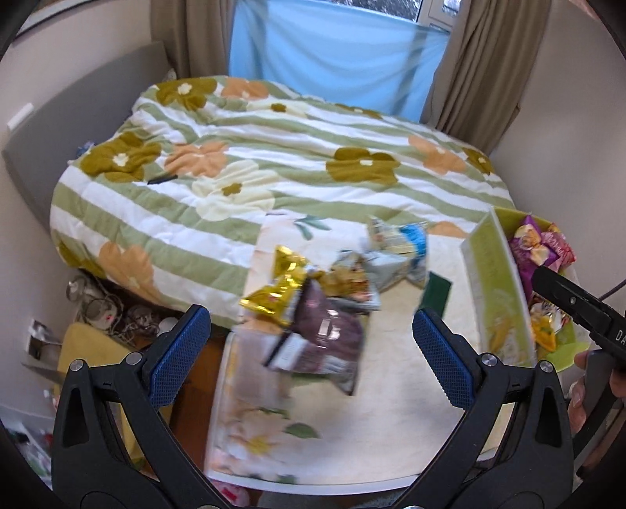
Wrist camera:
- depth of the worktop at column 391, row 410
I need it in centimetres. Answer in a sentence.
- From where the picture was taken, the worktop at column 391, row 410 is about 27.2 cm away.
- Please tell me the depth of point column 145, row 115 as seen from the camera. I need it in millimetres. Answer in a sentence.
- Point column 145, row 115 is at a depth of 739 mm.
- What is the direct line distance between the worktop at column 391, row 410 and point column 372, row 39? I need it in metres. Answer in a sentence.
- The straight-line distance between the worktop at column 391, row 410 and point column 372, row 39 is 1.597 m.
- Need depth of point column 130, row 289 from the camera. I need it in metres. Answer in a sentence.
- Point column 130, row 289 has a depth from the camera of 0.627 m.
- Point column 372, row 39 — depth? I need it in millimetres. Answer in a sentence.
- In this image, the depth of point column 372, row 39 is roughly 989 mm.
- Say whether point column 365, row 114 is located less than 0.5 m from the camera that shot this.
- no
